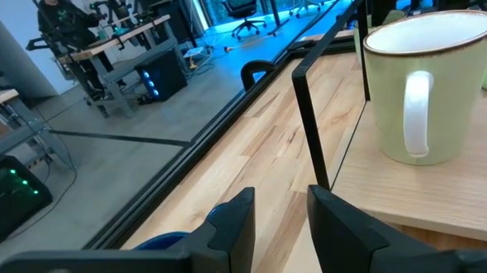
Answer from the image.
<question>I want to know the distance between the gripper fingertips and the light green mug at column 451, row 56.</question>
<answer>176 mm</answer>
